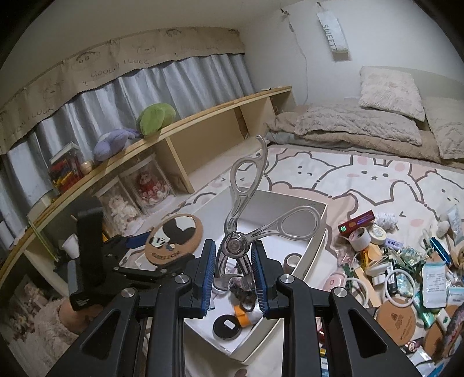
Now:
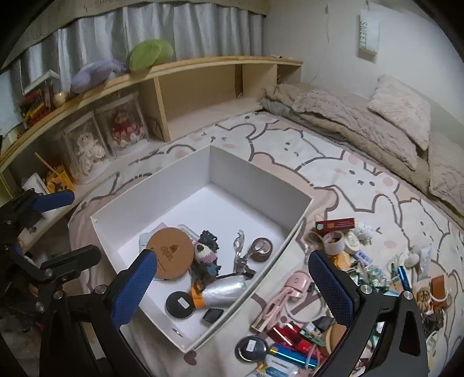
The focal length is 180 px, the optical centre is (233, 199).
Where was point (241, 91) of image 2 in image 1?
[246, 131]
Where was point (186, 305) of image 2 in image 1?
[232, 325]
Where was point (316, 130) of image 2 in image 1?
[322, 146]
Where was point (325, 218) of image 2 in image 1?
[348, 220]
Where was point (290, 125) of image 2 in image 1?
[298, 150]
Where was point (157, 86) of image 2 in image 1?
[170, 145]
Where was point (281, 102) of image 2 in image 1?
[284, 130]
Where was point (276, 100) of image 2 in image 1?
[279, 131]
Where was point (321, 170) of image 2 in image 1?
[336, 181]
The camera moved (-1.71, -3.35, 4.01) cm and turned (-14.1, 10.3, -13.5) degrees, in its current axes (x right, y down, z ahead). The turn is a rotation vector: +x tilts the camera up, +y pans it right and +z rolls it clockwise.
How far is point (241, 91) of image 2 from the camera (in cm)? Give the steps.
In image 1: (246, 131)
Lens distortion: too large to triangulate
Depth by eye ≈ 102.3 cm
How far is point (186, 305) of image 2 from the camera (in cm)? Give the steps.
In image 1: (232, 325)
Lens distortion: too large to triangulate
Depth by eye ≈ 24.5 cm
